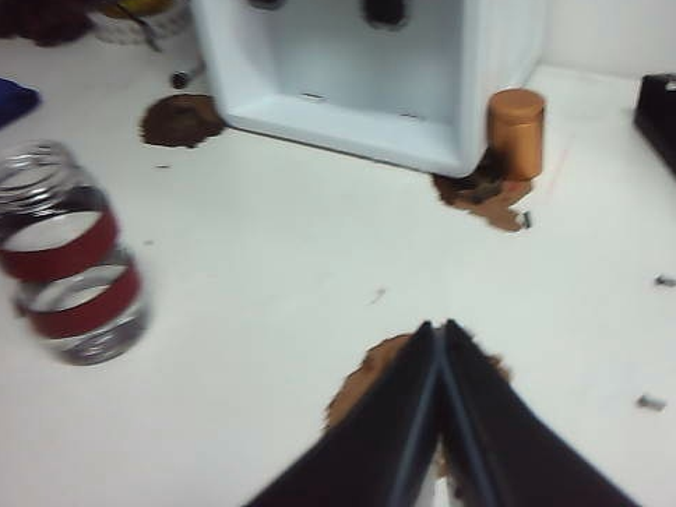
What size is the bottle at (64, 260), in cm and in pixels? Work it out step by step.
Physical size ≈ 13.4 cm
Opposite edges: (15, 148), (108, 357)
Size in pixels = sqrt((108 - 15)^2 + (357 - 148)^2) = 229 px
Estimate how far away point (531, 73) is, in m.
0.68
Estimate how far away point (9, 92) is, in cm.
60.9
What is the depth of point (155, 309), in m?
0.42
